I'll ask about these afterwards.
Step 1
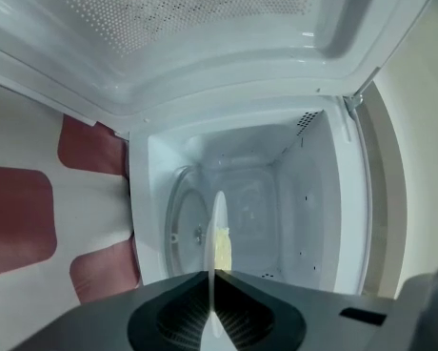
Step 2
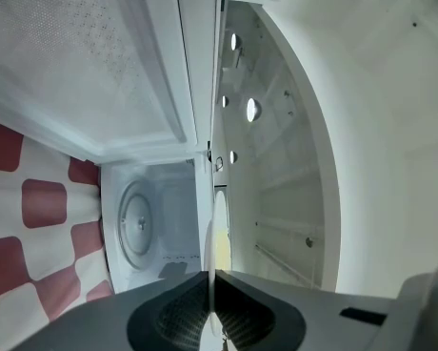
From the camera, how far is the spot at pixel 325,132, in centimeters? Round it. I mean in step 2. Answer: 121 cm
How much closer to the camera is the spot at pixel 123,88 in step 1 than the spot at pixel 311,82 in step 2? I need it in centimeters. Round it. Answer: 123 cm
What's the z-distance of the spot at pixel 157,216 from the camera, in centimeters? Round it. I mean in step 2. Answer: 48 cm
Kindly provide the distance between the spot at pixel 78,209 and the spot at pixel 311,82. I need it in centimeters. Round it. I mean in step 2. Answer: 200 cm
